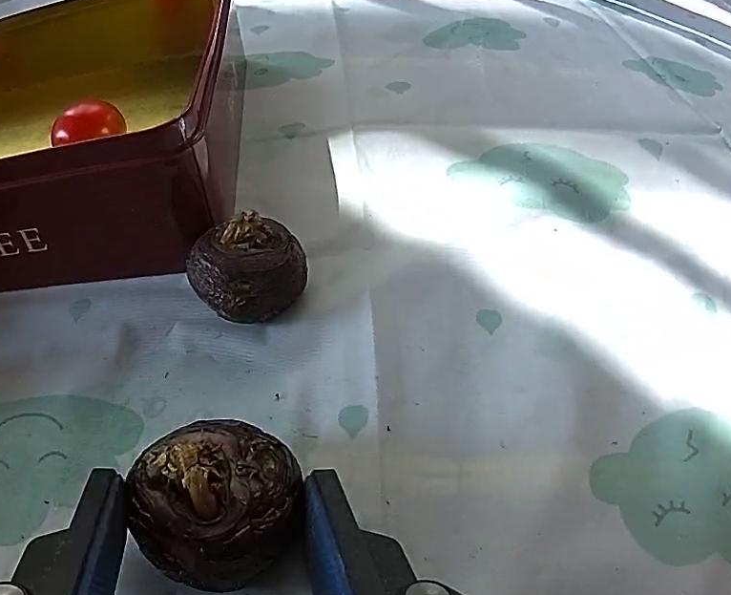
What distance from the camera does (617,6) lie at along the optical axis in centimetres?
36.6

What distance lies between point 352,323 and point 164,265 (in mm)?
62

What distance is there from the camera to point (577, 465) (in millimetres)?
132

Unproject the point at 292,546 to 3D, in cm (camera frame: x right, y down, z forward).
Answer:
(-1.4, 5.3, 11.8)

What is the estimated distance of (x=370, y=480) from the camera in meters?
0.13

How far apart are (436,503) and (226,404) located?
0.191 ft

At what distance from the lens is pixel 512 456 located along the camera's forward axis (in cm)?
13.4

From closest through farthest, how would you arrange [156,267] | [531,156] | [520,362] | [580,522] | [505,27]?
[580,522] < [520,362] < [156,267] < [531,156] < [505,27]

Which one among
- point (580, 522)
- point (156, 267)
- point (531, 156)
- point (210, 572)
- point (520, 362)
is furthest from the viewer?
point (531, 156)

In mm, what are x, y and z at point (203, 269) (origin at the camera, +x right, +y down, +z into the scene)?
(-44, -8, 157)

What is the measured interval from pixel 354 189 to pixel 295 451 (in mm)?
103

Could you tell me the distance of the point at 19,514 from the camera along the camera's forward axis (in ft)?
0.39

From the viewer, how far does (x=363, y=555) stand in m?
0.09

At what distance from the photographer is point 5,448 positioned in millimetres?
132

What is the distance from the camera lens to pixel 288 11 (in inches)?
13.47

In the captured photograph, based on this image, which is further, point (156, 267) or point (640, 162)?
point (640, 162)

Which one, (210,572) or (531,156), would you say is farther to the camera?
(531,156)

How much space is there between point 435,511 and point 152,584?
0.07 meters

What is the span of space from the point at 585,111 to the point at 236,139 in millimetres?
157

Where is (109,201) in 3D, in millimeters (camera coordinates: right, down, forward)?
(-73, -29, 156)

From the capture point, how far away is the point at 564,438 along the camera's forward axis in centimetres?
13.7

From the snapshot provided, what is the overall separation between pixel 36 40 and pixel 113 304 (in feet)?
0.68

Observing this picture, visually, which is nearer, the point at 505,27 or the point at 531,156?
the point at 531,156
